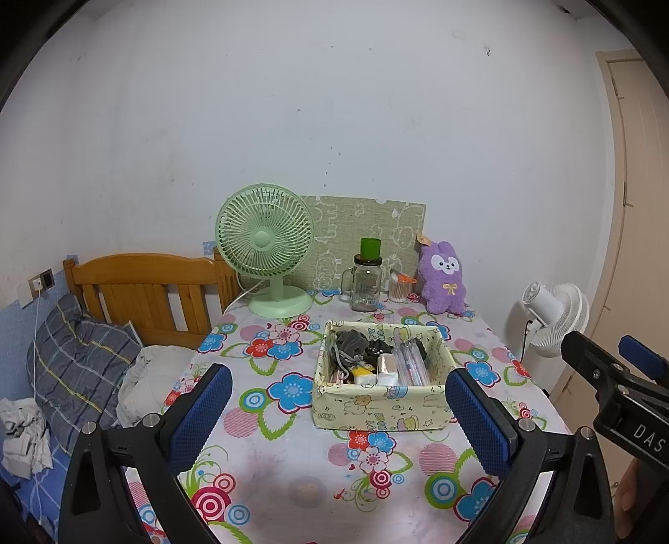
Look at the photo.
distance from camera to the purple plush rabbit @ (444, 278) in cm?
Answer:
66.6 cm
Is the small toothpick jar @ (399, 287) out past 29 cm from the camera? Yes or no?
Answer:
yes
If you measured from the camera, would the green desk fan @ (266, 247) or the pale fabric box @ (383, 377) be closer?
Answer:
the pale fabric box
